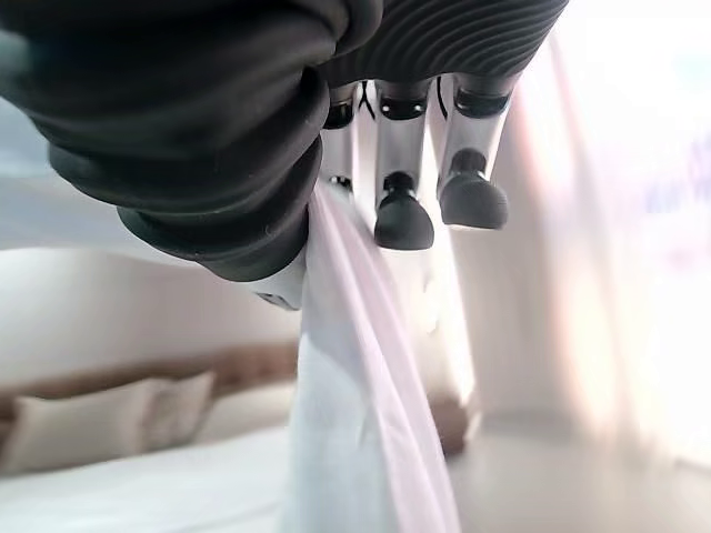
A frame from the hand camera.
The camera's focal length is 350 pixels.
The point at (321,439) is at a depth of 13.5 cm.
The point at (342,255) is at a depth of 9.9 cm.
The point at (139,54) is at a depth of 4.1 cm.
The point at (151,229) is at a depth of 6.4 cm.
The point at (423,506) is at a depth of 12.6 cm.
The point at (278,269) is at a depth of 9.3 cm.
The point at (397,43) sits 7.3 cm from the camera.
Taking depth into account, the point at (139,54) and the point at (151,229) are 3.1 cm apart.
